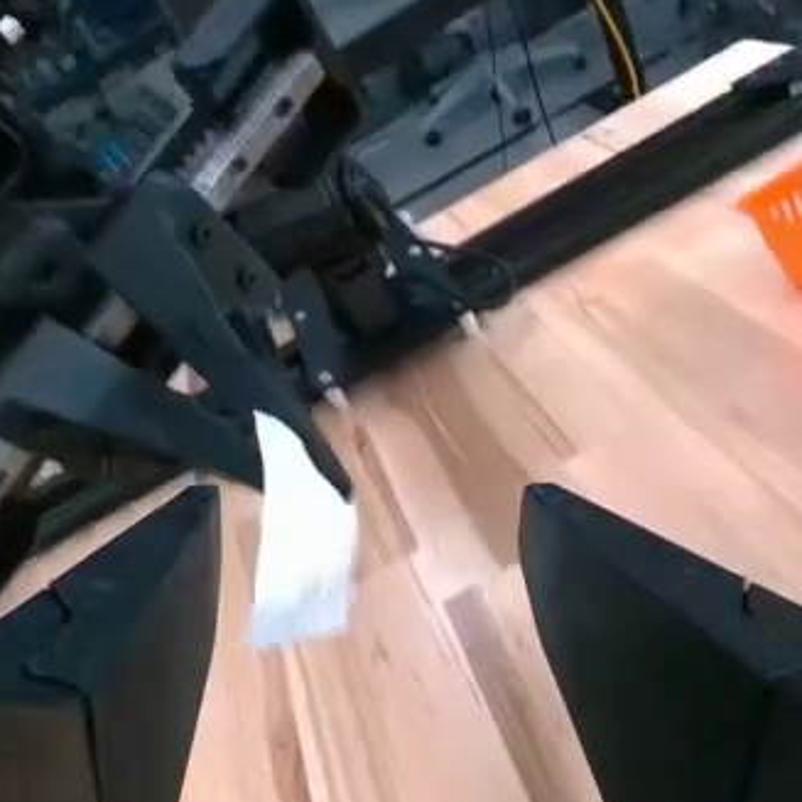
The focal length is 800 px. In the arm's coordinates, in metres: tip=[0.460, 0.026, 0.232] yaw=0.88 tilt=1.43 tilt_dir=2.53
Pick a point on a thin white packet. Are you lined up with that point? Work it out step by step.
Thin white packet: pixel (305, 587)
Spot straight below the gripper: below the picture
Offset right in the picture ≈ -0.030 m
Offset up in the picture ≈ 0.031 m
Picture right, in the arm's axes = (cos(yaw), sin(yaw)) = (cos(0.88), sin(0.88)) = (0.637, 0.771)
Picture up, in the arm's axes = (-sin(yaw), cos(yaw)) = (-0.771, 0.637)
Move = offset right · picture right + offset up · picture up = -0.030 · (0.637, 0.771) + 0.031 · (-0.771, 0.637) = (-0.043, -0.003) m
Target = tip + move = (0.460, 0.026) + (-0.043, -0.003) = (0.417, 0.023) m
Length of the move = √((-0.043)² + (-0.003)²) = 0.043 m
Lined up (within 0.02 m)? 0.043 ≥ 0.02, so no
